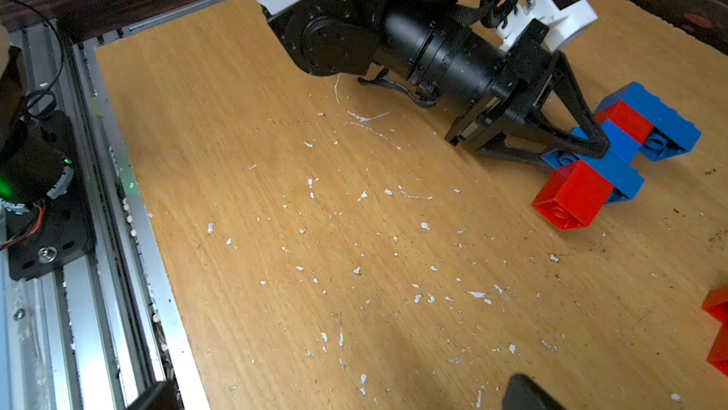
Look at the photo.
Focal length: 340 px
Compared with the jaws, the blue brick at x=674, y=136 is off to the right.
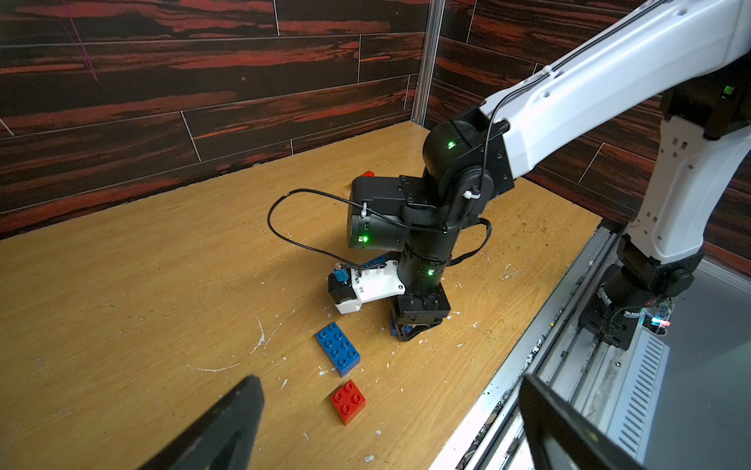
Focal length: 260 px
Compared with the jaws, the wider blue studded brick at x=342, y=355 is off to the left.
